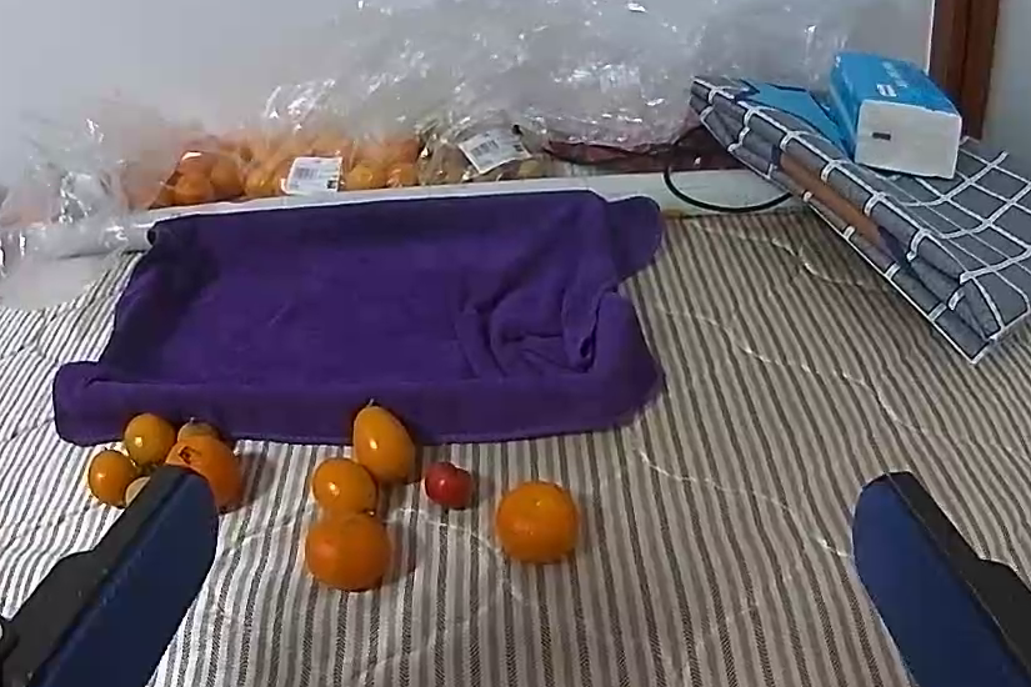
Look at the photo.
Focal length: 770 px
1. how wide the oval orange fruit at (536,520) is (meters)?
Somewhere near 0.039 meters.
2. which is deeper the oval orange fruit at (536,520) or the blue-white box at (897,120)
The farther one is the blue-white box.
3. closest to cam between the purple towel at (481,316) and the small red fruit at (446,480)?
The small red fruit is the nearer one.
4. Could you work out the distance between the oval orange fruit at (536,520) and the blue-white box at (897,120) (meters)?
The distance is about 0.409 meters.
